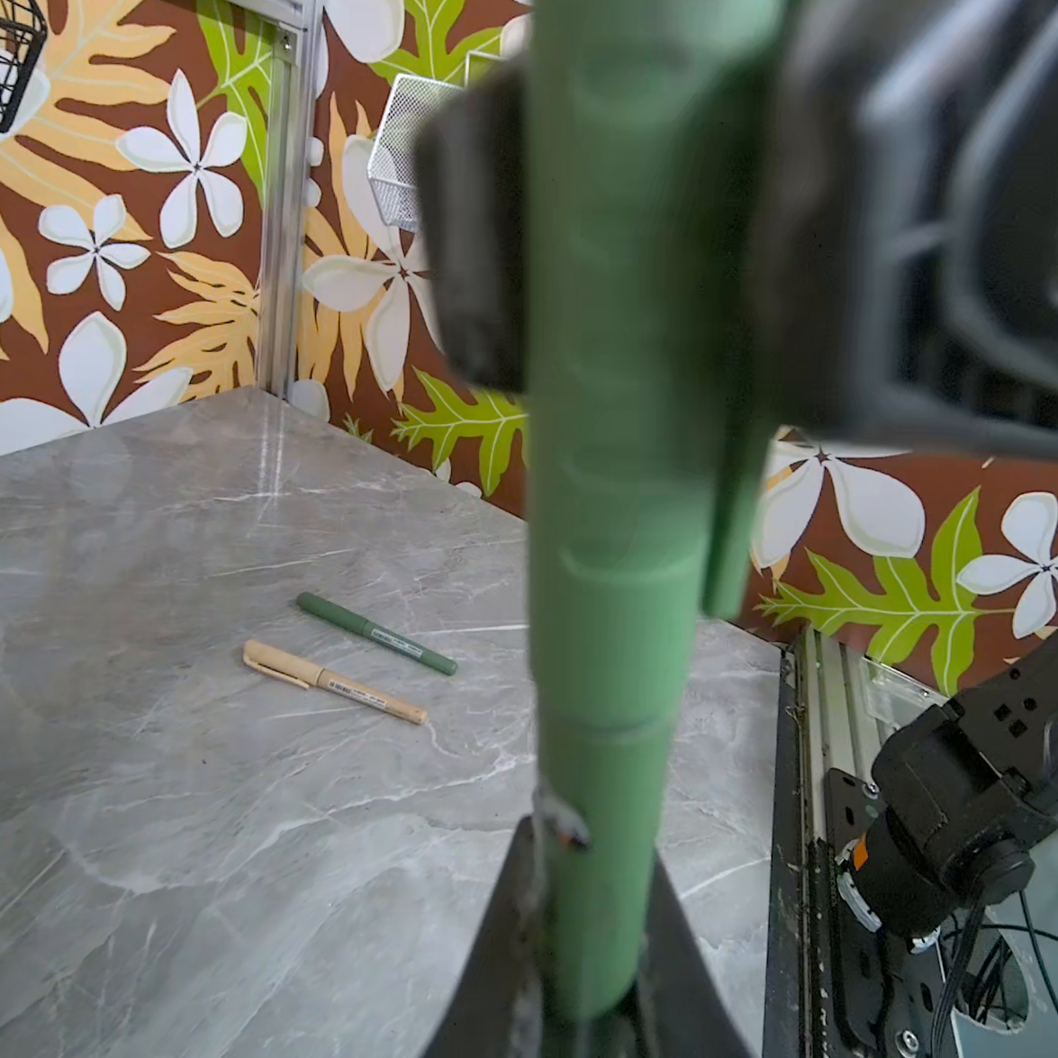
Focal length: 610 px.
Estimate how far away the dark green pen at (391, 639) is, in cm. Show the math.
Actual span ≈ 13.9 cm
Edges: (297, 596), (456, 669)
Span in the image = √((456 − 297)² + (669 − 596)²) = 175 px
Depth = focal length × actual span / span in the image = 610 × 13.9 / 175 = 48.5 cm
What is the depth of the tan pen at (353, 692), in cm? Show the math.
Actual span ≈ 13.6 cm
Edges: (243, 651), (426, 720)
Span in the image = √((426 − 243)² + (720 − 651)²) = 196 px
Depth = focal length × actual span / span in the image = 610 × 13.6 / 196 = 42.3 cm
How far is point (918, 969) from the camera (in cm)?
38.9
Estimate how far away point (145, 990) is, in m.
0.275
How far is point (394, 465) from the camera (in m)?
0.713
